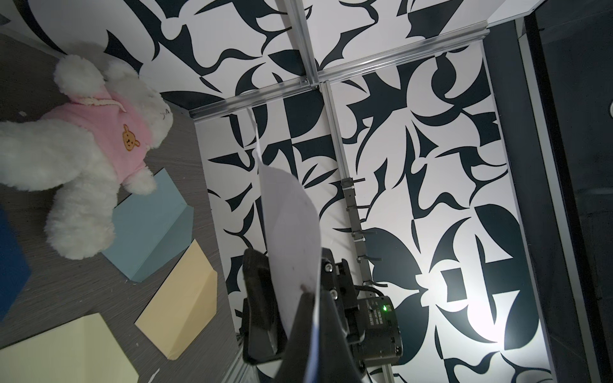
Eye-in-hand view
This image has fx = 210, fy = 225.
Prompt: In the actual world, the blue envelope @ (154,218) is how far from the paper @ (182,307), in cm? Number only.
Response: 20.4

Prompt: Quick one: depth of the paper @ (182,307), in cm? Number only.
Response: 49.5

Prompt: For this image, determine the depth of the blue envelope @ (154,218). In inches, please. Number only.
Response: 18.6

